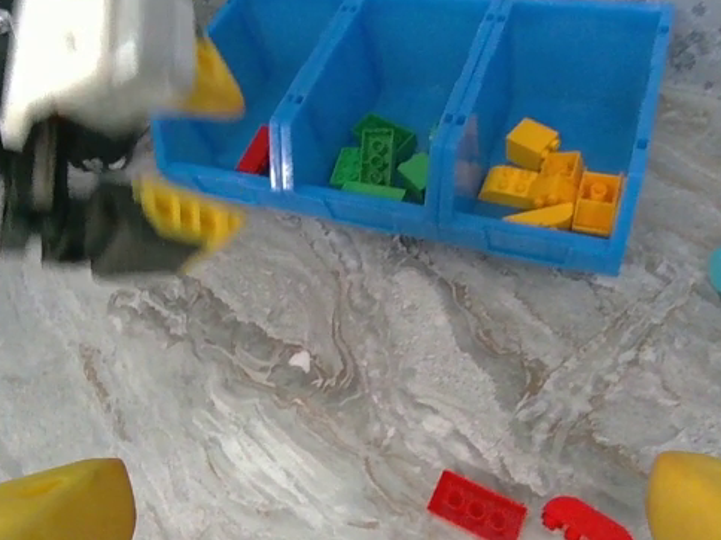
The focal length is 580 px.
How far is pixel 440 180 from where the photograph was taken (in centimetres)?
47.8

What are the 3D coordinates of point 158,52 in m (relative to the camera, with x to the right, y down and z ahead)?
(-0.062, -0.067, 0.181)

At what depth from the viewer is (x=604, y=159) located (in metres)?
0.553

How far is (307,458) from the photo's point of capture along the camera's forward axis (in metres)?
0.469

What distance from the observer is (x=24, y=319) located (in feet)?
2.008

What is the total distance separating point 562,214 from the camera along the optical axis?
49.7cm

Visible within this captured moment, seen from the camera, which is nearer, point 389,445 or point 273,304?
point 389,445

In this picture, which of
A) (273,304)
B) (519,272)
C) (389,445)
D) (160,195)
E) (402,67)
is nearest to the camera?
(160,195)

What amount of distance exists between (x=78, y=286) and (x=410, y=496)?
16.18 inches

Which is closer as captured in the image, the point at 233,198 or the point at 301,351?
the point at 301,351

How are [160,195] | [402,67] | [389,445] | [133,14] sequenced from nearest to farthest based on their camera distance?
[133,14] < [160,195] < [389,445] < [402,67]

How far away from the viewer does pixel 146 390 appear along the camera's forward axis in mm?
536

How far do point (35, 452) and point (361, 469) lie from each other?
29.9 cm

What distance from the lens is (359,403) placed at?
484 millimetres

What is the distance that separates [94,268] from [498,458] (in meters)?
0.318

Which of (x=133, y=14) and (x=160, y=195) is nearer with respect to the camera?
(x=133, y=14)

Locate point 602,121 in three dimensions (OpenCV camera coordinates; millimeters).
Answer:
(247, -152, 579)

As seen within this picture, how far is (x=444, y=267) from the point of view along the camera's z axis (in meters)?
0.536

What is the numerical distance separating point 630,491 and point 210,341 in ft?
1.224

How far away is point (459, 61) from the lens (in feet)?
2.025

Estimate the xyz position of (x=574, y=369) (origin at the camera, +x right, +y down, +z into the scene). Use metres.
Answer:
(0.172, 0.080, 0.459)

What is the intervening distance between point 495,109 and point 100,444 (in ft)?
1.554

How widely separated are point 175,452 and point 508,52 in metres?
0.476
